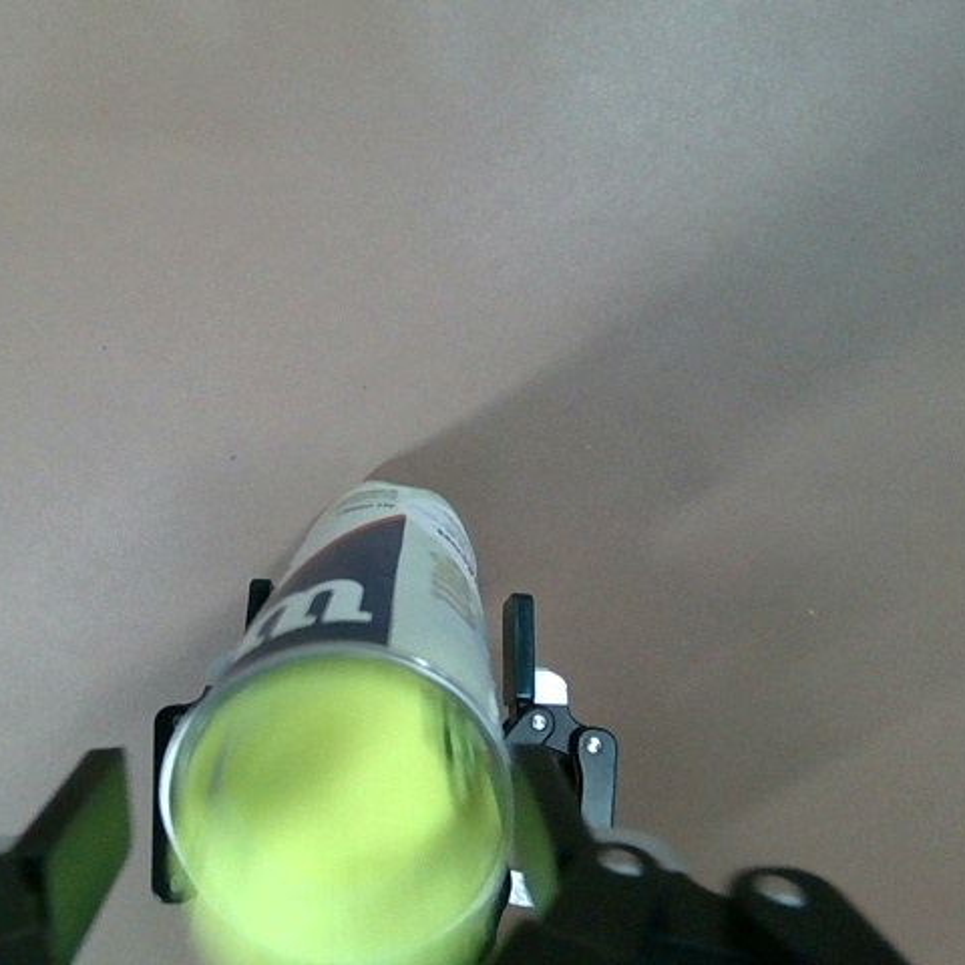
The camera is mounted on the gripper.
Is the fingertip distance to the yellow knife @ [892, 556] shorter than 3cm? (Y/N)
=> Can't see any yellow knife.
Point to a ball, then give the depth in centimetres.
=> [336, 807], 15cm
